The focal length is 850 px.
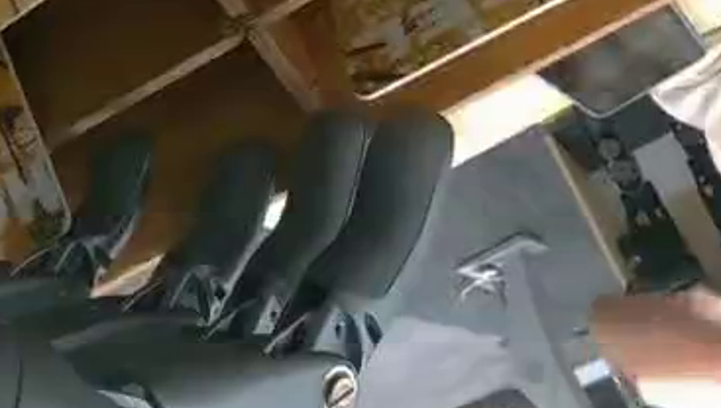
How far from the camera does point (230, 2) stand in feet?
0.46

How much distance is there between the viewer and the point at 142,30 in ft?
0.51

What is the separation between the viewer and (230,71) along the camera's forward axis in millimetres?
182

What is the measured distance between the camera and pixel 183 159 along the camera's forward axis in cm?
17.8

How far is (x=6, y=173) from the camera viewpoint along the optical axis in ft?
0.52

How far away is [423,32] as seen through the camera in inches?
5.05

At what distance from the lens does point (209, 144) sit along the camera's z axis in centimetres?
17.8

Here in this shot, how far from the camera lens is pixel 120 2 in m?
0.16

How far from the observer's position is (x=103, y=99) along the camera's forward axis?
155mm
